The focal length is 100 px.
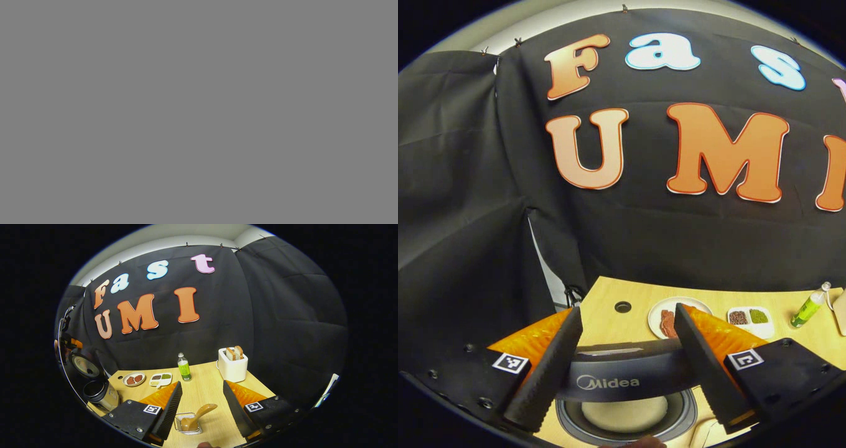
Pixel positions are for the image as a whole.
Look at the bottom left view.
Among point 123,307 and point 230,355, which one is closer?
point 230,355

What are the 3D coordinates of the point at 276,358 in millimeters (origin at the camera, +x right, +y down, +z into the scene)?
(573, 172, 569)

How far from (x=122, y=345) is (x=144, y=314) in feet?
1.294

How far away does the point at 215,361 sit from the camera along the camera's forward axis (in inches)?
30.85

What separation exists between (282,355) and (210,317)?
0.644 m

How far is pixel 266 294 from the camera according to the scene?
559 mm

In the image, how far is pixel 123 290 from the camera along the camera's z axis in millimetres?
565

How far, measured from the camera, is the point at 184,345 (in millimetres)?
780

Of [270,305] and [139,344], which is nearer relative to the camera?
[270,305]

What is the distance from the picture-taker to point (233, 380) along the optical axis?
1.496 feet

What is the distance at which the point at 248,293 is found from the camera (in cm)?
72.8

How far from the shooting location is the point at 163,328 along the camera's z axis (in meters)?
0.724

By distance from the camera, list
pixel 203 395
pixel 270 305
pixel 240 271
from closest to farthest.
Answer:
pixel 203 395
pixel 270 305
pixel 240 271

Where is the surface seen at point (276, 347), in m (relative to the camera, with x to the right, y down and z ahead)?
(0.559, 0.083, 0.571)

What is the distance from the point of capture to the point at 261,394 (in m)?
0.326

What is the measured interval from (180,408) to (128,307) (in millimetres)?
865

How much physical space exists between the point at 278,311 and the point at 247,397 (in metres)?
0.702
